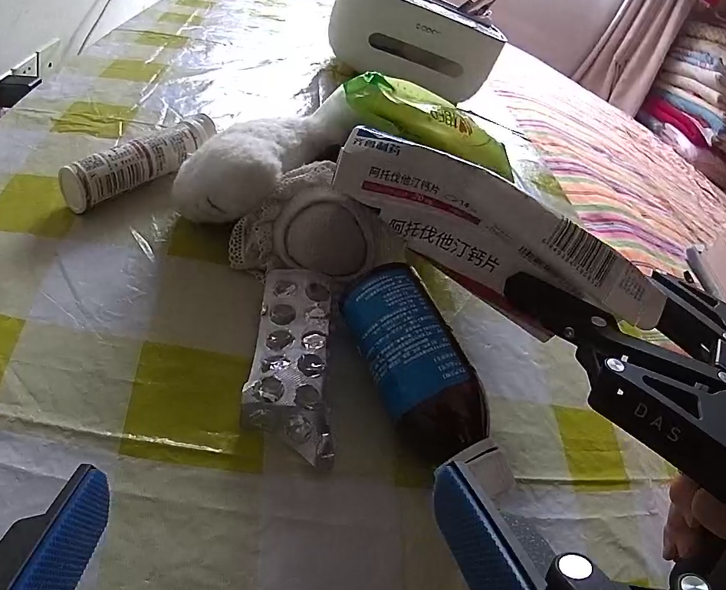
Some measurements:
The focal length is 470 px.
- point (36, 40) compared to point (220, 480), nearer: Point (220, 480)
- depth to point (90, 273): 20.3 centimeters
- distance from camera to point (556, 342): 30.9 centimeters
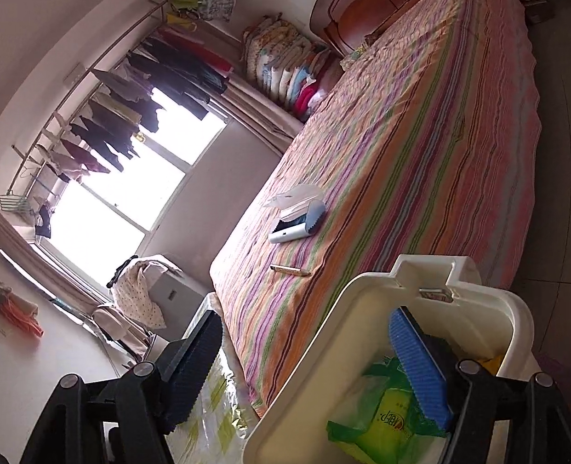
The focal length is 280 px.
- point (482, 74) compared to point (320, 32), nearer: Point (482, 74)
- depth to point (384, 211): 34.2 centimeters
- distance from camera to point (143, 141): 260.7 centimeters
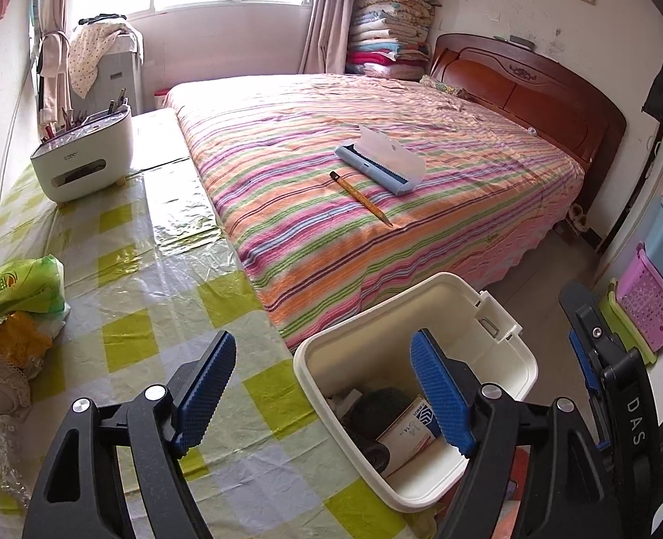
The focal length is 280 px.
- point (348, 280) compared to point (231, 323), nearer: Point (231, 323)
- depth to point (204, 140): 54.4 centimeters
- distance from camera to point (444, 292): 31.4 centimeters
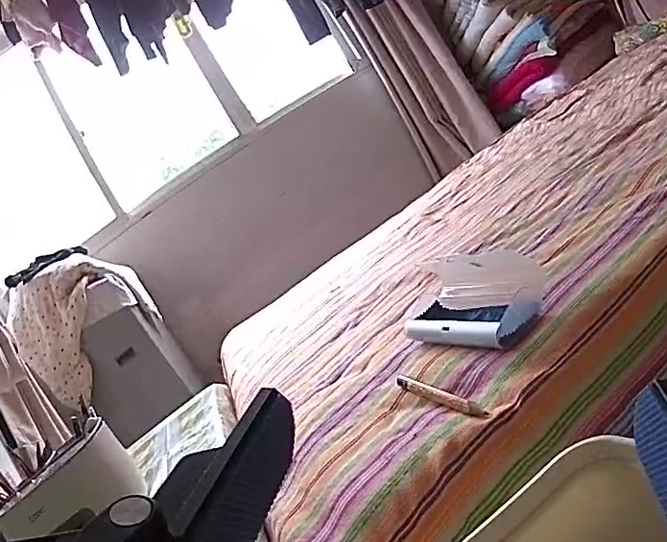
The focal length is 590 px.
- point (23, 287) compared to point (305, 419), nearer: Point (305, 419)
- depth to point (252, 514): 9.5 centimeters
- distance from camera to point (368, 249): 135.2 centimeters
